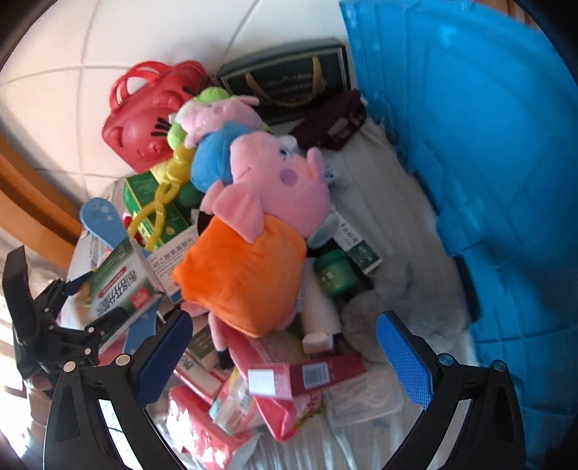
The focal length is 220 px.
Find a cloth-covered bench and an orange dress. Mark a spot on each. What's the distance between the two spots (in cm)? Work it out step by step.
Cloth-covered bench: at (397, 217), depth ~ 29.3 cm
Orange dress: at (250, 277), depth ~ 17.2 cm
Offset in the image plane ~ 20.2 cm
Depth offset = 29.3 - 17.2 = 12.1 cm
Straight-line distance = sqrt(offset in the image plane**2 + depth offset**2) = sqrt(20.2**2 + 12.1**2) = 23.5 cm
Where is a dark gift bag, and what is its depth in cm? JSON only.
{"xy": [289, 80], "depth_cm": 36.9}
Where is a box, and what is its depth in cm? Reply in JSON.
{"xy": [115, 285], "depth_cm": 18.9}
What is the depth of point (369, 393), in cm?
21.0
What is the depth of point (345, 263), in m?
0.235
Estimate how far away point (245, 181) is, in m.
0.183
